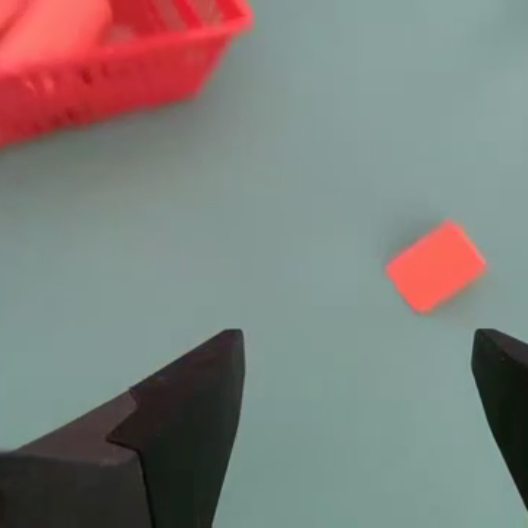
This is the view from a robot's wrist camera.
Q1. open gripper how much for the bright red bar block near x=439, y=264? (Unit: m)
A1. 0.043 m, roughly.

Q2. what depth is the bright red bar block near x=439, y=264 at
(Unit: m)
A2. About 0.239 m.

